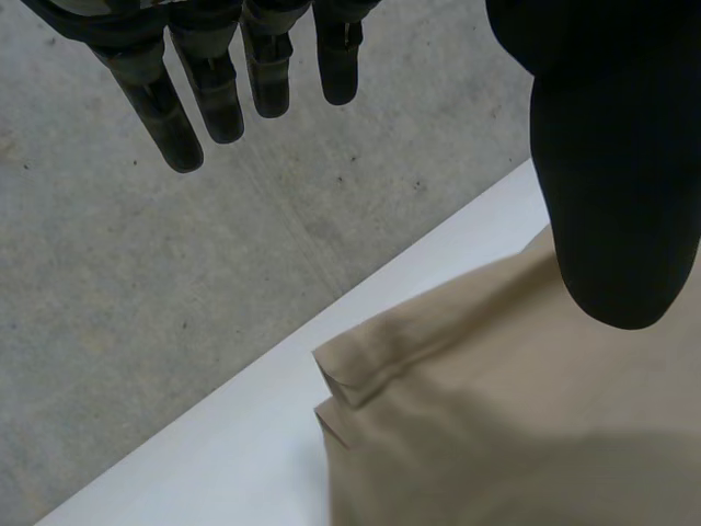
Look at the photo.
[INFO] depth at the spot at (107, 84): 55.4cm
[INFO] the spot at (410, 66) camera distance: 70.0cm
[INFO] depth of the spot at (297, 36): 63.6cm
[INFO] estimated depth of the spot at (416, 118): 70.7cm
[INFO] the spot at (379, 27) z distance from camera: 68.0cm
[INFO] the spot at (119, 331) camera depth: 56.6cm
